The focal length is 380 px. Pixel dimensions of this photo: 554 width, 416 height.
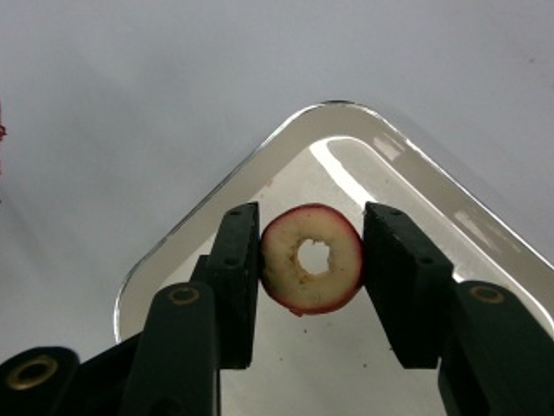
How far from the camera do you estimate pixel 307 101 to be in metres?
0.184

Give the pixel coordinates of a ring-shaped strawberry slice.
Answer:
[281,264]

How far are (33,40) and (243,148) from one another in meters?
0.168

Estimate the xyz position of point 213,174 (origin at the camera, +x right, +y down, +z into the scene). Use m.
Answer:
(-0.032, -0.017, 0.190)

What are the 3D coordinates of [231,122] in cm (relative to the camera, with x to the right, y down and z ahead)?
(-2.3, -4.4, 19.2)

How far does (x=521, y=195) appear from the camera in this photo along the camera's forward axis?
152mm

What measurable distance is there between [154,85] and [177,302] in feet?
0.570

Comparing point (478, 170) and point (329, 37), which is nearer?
point (478, 170)

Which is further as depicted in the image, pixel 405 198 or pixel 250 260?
pixel 405 198

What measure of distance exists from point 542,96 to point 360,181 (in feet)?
0.274

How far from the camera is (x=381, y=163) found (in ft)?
0.546

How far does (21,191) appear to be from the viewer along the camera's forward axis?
0.219 meters

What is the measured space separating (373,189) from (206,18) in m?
0.135

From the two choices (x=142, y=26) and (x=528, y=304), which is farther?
(x=142, y=26)

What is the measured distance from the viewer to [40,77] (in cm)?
23.2

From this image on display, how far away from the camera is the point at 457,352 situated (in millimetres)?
64

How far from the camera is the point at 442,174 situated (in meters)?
0.143

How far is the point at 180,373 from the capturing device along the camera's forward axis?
5.0 centimetres
